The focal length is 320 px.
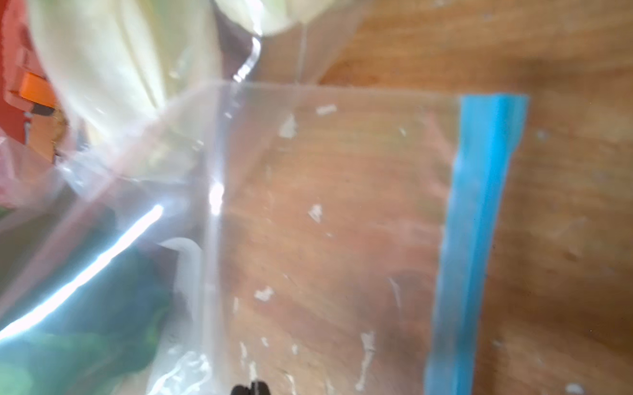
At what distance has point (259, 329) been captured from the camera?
0.150 metres

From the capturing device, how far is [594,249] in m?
0.099

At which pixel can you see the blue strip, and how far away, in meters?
[468, 262], 0.112 meters

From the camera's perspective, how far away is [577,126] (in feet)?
0.346

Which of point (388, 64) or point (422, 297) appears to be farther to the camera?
point (388, 64)

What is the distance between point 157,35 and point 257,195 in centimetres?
8.0

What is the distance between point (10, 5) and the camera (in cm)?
39.3

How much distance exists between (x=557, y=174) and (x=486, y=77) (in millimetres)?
36

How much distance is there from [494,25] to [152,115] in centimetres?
12.7

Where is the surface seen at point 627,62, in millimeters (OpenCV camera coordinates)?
(77, -32, 103)

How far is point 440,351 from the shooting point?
111mm

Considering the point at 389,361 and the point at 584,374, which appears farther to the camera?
the point at 389,361

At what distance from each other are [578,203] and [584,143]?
15 millimetres

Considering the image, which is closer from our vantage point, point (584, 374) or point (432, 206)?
point (584, 374)

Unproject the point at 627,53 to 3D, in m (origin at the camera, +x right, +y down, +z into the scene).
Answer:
(0.077, -0.034, 0.103)

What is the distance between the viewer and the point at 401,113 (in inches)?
5.20

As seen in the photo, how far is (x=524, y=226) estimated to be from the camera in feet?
0.350

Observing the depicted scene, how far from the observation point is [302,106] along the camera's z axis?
158 millimetres
